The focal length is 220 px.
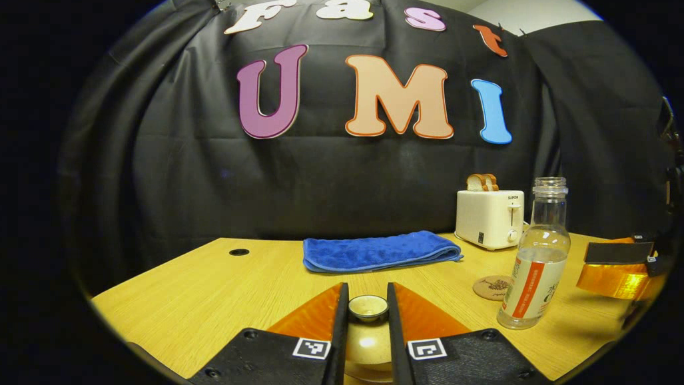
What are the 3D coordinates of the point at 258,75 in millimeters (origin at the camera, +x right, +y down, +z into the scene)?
(-283, -420, 552)

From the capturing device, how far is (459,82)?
57.2 cm

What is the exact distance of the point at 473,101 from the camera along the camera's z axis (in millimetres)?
576

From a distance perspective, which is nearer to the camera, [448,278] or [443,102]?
[448,278]

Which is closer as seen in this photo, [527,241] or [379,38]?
[527,241]

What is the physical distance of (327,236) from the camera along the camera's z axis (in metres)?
0.65

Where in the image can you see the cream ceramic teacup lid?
(368, 343)

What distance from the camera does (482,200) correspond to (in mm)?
451

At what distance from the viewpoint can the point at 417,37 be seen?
56.7 centimetres

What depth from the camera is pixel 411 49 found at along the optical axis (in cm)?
57.0

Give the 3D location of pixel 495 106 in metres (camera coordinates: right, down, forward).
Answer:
(0.541, -0.358, 0.562)

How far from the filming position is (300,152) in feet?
2.01

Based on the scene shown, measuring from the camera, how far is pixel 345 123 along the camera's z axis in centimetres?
59.7

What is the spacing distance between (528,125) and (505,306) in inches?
30.27

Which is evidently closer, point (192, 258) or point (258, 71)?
point (192, 258)

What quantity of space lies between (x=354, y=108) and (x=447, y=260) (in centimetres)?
52.9

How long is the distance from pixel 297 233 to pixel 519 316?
61.3 cm

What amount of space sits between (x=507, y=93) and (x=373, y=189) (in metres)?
0.68
